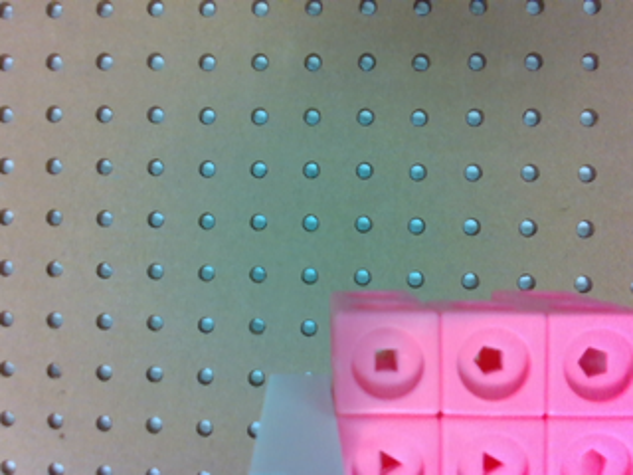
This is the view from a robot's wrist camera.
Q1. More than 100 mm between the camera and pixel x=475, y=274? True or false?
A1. True

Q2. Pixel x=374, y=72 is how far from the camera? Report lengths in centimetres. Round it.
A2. 29 cm

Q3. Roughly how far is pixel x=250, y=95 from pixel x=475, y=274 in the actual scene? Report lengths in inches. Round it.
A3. 5 in

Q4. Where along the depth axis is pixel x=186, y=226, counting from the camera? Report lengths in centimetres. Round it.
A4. 30 cm

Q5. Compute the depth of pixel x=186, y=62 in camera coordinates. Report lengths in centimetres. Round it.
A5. 29 cm

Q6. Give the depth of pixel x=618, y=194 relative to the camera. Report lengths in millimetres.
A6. 281 mm

